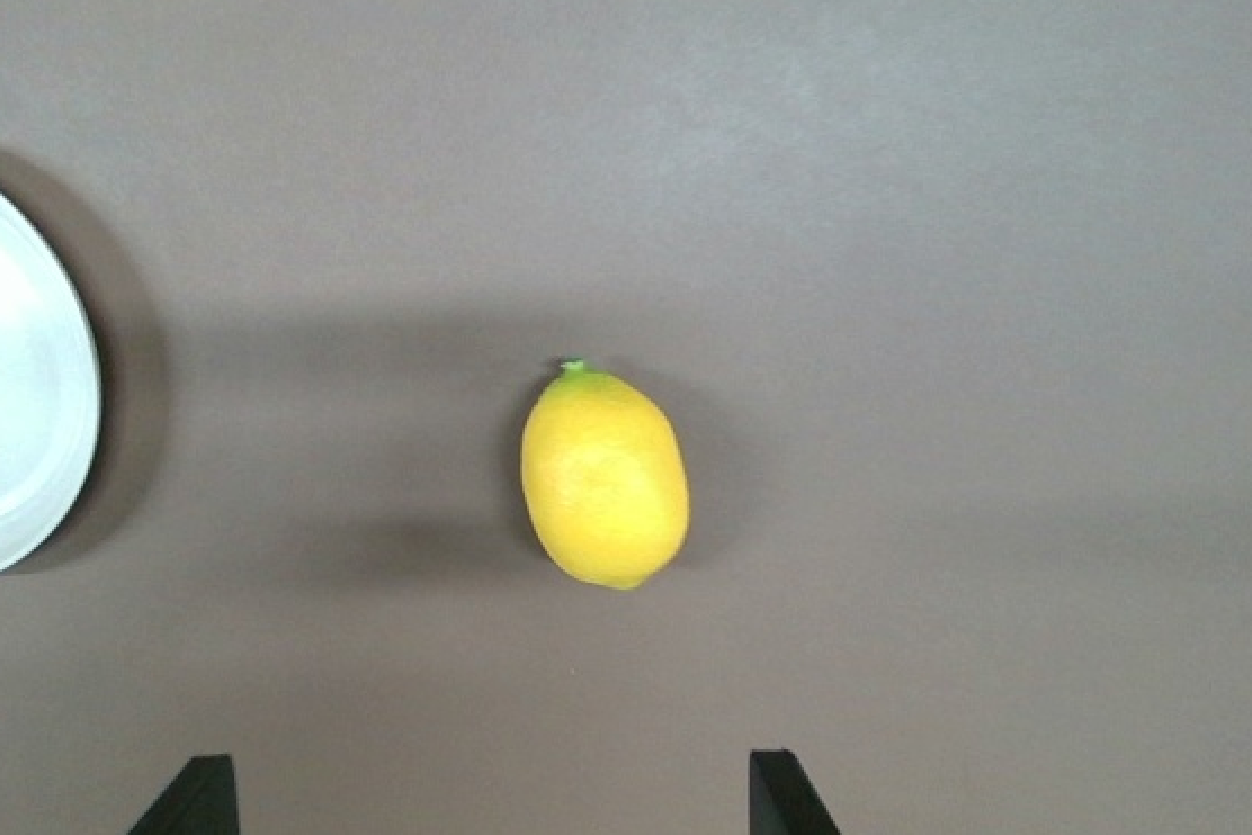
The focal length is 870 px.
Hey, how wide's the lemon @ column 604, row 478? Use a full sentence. Edge to edge, the lemon @ column 604, row 478 spans 61mm.
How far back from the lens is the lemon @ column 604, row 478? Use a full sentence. The range from the camera to the lemon @ column 604, row 478 is 316mm.
